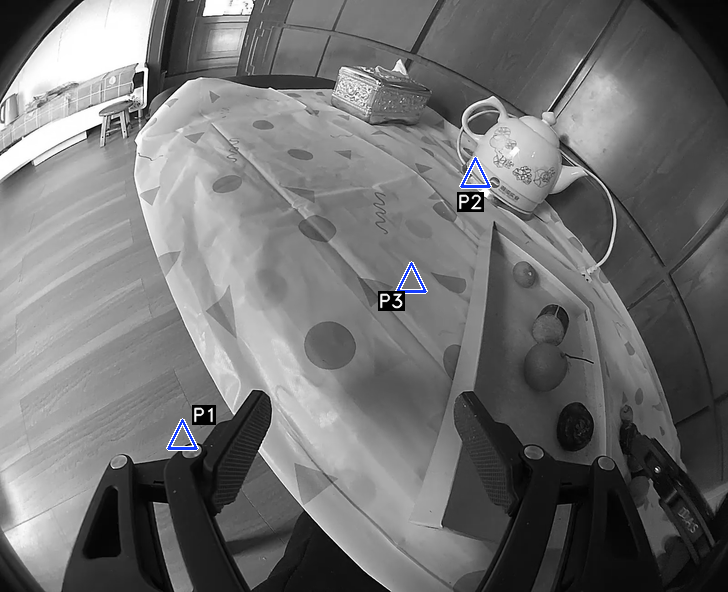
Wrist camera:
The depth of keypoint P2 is 37.6 centimeters.
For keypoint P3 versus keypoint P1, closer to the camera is keypoint P3.
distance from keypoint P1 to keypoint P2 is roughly 75.5 centimeters
